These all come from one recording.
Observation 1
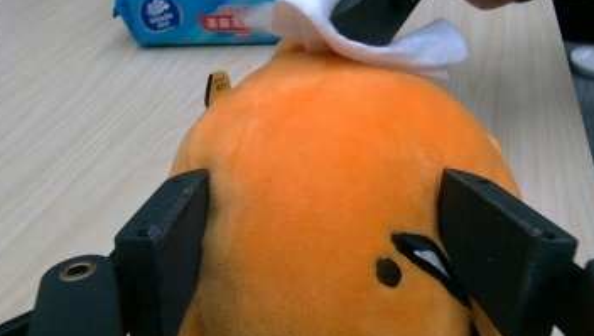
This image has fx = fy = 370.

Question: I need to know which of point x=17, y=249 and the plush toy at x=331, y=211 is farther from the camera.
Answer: Point x=17, y=249 sits farther back.

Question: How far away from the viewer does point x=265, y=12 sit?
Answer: Depth: 11.3 in.

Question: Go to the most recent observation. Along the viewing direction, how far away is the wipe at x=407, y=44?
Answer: The wipe at x=407, y=44 sits about 4.9 in away.

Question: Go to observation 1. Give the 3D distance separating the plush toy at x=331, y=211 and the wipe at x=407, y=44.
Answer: 2.9 in

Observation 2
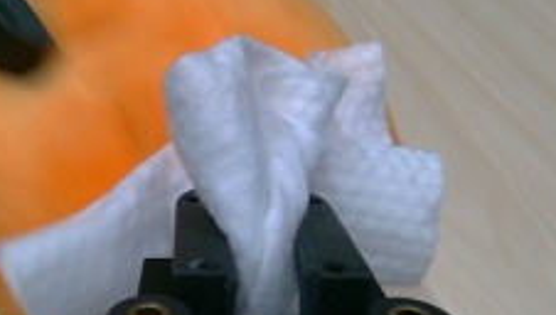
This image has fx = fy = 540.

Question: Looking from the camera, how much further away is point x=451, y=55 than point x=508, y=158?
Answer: Point x=451, y=55 is 1.5 in farther back.

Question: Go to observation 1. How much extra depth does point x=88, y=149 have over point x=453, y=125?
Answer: My estimate is 5.5 in.

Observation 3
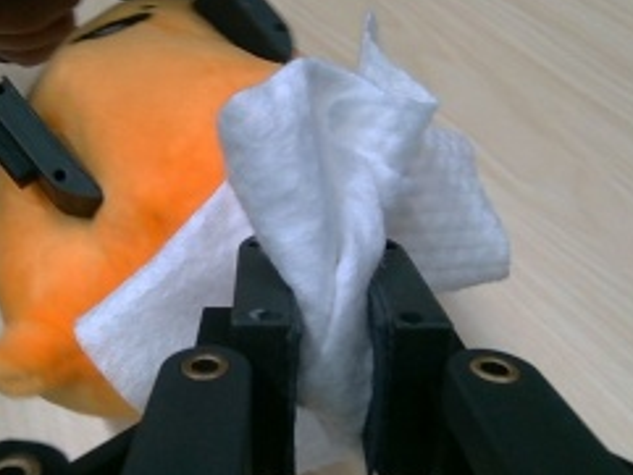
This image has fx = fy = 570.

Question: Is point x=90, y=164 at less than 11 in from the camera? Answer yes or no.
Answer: yes

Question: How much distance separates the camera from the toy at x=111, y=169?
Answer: The toy at x=111, y=169 sits about 5.4 in away.

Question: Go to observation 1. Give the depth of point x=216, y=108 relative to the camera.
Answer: That's 4.0 in.

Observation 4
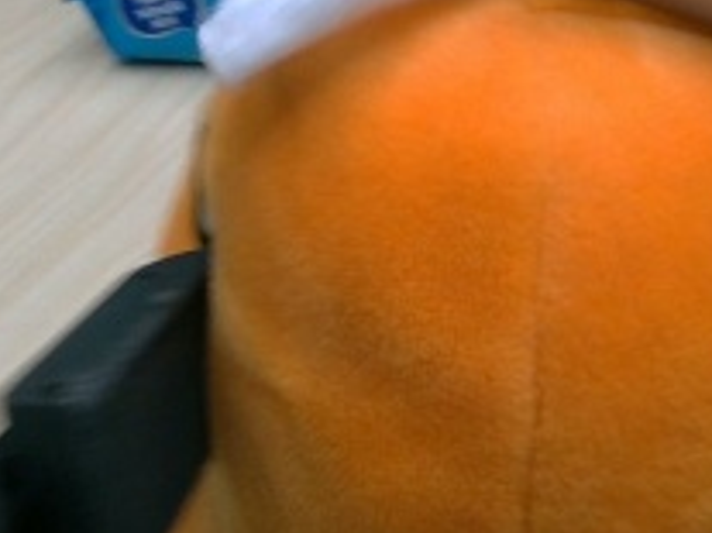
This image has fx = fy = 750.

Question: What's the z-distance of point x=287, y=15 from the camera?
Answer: It's 2.8 in away.

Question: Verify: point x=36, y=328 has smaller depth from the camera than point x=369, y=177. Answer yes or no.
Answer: no

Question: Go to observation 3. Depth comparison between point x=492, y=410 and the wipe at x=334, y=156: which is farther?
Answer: The wipe at x=334, y=156, I'd say.

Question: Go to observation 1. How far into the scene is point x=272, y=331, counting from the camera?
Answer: That's 3.0 in.

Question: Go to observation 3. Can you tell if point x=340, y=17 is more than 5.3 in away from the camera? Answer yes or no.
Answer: yes

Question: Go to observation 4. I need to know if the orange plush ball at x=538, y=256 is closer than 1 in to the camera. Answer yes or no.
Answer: no

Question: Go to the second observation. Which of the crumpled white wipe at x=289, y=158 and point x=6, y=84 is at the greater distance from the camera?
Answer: Point x=6, y=84 is further away.

